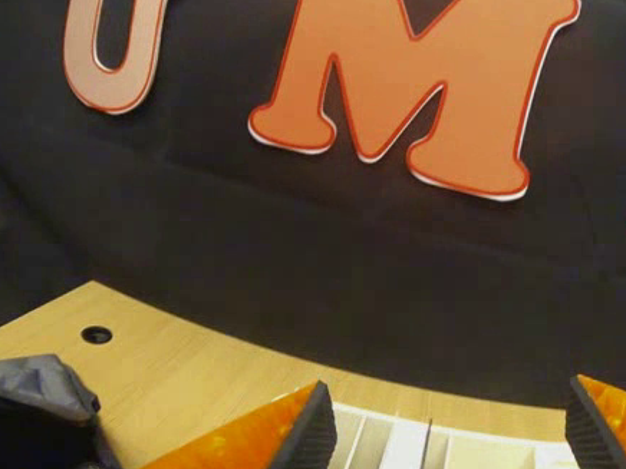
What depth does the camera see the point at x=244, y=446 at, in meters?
approximately 0.113 meters
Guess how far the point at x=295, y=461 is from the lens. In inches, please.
approximately 4.3 inches
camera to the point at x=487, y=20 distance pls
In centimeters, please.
approximately 43.1 centimeters
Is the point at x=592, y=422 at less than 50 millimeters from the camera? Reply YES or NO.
NO
